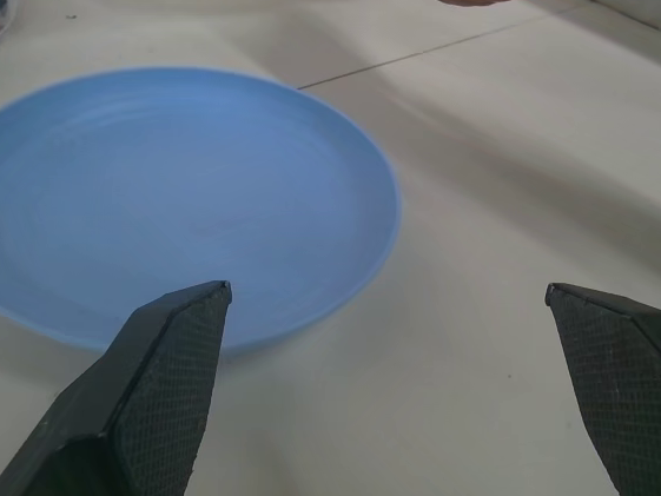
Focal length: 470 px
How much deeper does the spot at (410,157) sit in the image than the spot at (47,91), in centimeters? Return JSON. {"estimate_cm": 4.7}
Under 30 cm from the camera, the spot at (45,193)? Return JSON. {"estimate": true}
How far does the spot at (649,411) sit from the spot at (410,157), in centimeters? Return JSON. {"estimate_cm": 24.6}
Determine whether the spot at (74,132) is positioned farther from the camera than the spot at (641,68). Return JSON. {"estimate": false}
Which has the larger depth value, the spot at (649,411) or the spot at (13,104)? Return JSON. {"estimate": "spot at (13,104)"}
